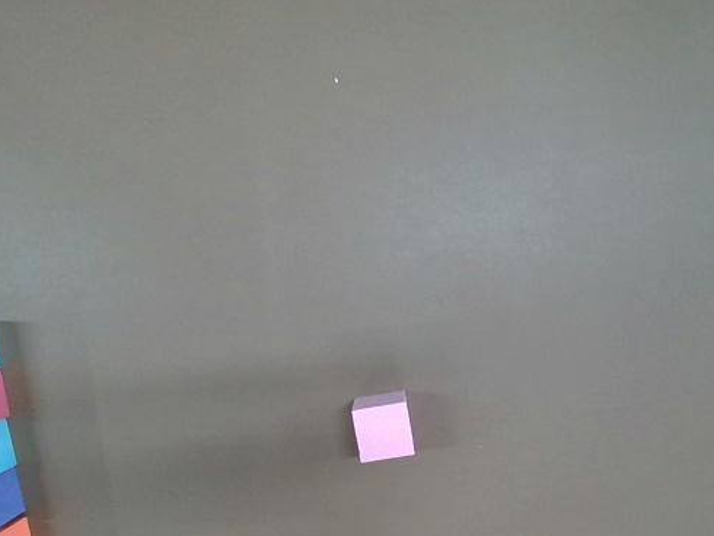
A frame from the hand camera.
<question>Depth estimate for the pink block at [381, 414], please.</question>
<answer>0.609m</answer>
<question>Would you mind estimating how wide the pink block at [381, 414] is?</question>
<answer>0.060m</answer>
